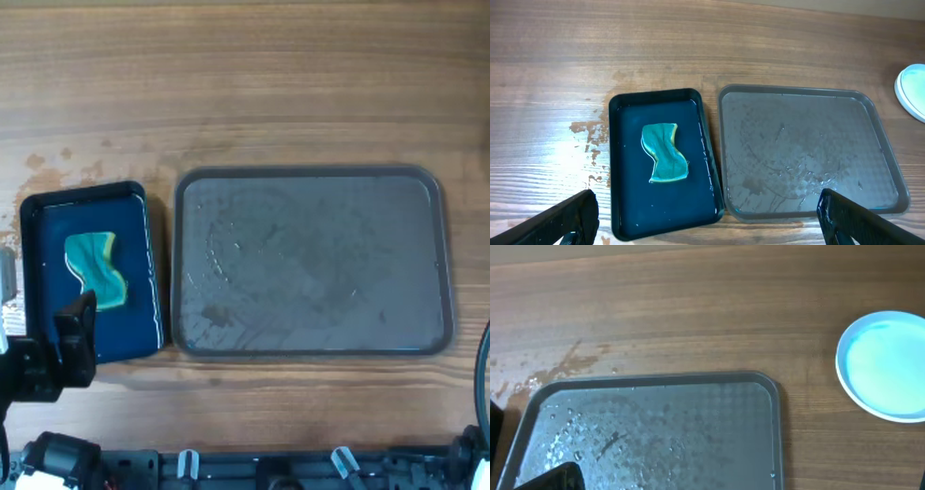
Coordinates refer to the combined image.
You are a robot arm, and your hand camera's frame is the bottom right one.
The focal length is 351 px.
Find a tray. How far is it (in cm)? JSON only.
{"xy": [685, 450], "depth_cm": 50.7}
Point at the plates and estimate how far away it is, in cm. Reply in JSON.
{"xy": [900, 367], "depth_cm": 54.8}
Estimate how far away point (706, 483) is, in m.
0.480
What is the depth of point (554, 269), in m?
0.749
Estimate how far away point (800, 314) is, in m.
0.625
